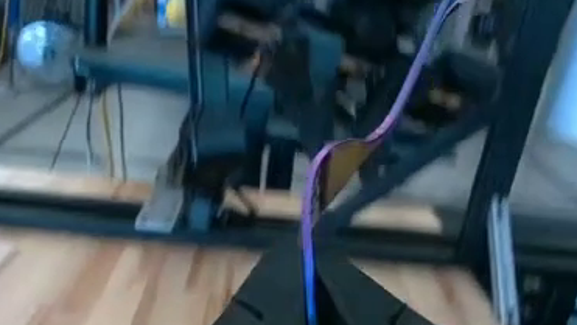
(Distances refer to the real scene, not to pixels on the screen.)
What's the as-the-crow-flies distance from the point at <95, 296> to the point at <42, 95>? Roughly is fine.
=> 353 centimetres.
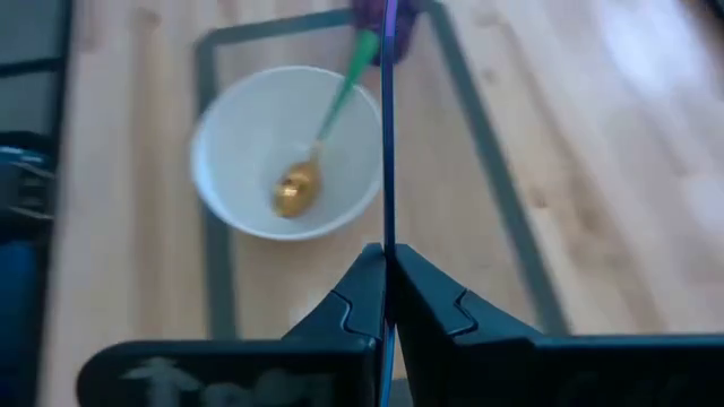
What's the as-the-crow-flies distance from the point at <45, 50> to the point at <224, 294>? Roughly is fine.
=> 36 centimetres.
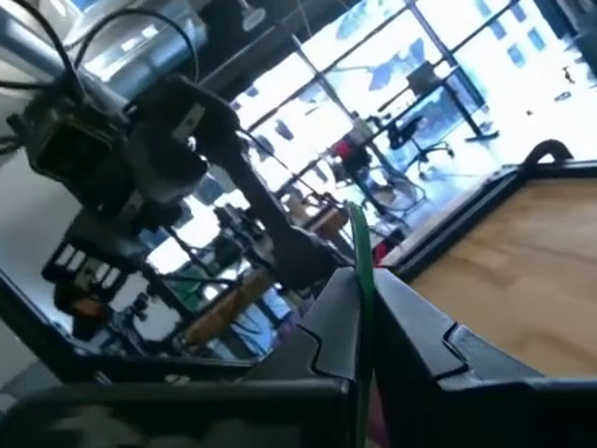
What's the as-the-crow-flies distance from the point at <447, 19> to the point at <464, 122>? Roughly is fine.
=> 109 centimetres.
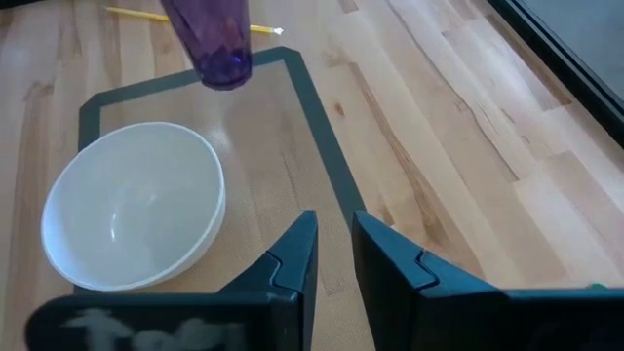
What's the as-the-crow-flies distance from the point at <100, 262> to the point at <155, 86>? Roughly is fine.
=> 24 centimetres.
